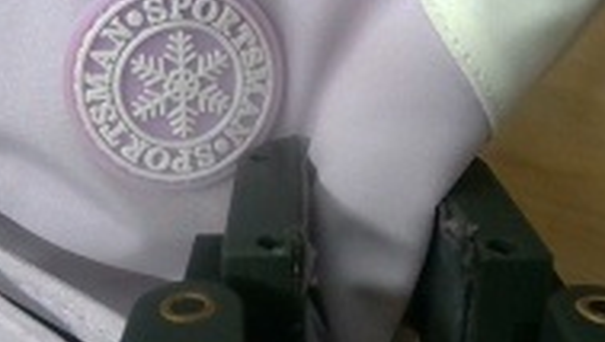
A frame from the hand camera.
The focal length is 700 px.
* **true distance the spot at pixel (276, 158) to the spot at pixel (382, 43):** 1.9 cm
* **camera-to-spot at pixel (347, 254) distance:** 8.7 cm
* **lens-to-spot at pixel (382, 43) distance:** 8.2 cm
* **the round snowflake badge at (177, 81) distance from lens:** 8.3 cm
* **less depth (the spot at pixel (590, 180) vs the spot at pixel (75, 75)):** the spot at pixel (75, 75)
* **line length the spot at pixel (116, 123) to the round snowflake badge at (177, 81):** 0.9 cm
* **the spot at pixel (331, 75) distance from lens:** 8.6 cm
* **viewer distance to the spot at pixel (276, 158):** 8.7 cm
